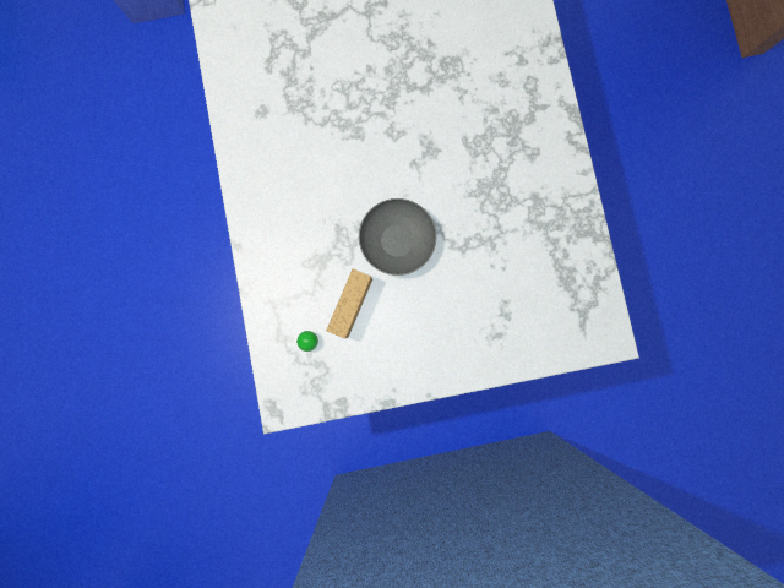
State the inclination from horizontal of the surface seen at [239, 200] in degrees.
0
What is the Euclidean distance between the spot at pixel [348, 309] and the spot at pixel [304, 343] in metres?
0.105
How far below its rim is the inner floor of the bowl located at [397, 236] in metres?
0.037
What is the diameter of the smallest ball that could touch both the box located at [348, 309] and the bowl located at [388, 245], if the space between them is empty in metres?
0.017
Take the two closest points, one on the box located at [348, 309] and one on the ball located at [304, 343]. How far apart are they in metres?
0.024
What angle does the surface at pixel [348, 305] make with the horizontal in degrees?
0
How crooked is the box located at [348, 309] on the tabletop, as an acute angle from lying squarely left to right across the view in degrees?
68
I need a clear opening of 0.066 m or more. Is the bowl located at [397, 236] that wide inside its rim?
Yes
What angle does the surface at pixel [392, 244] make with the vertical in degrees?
90
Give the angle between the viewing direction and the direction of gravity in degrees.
4
